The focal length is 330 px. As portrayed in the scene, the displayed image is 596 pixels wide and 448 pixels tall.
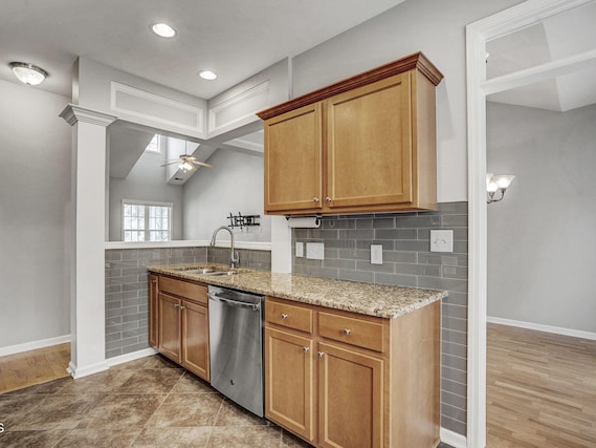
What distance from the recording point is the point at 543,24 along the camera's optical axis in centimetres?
174

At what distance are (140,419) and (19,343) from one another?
7.44ft

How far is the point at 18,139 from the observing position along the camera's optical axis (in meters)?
3.56

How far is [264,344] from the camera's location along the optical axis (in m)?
2.07

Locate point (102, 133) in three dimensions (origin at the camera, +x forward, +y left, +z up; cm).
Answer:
(306, 180, 83)

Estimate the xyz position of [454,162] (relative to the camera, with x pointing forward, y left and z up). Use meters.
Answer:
(1.96, -0.94, 0.37)

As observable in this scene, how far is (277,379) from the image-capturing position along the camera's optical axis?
2005 millimetres

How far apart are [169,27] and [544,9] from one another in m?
2.45

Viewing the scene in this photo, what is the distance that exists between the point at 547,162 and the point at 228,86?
4.10 m

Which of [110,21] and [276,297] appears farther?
[110,21]

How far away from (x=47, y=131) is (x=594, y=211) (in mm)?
6453

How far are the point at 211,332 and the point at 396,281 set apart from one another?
143 cm

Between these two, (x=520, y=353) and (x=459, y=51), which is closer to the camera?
(x=459, y=51)

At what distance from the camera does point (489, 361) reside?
321cm

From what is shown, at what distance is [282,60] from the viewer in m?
2.97

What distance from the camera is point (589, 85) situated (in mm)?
3466

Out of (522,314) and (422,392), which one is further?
(522,314)

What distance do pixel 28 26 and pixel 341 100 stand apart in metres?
2.48

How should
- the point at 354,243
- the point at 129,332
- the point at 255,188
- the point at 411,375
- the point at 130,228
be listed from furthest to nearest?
the point at 130,228, the point at 255,188, the point at 129,332, the point at 354,243, the point at 411,375

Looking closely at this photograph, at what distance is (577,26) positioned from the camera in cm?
164

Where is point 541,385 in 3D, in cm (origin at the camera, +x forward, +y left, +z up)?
(268, -202, -134)

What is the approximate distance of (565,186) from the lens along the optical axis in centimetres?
409

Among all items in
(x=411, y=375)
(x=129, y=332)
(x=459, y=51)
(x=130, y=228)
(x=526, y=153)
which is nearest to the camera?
(x=411, y=375)
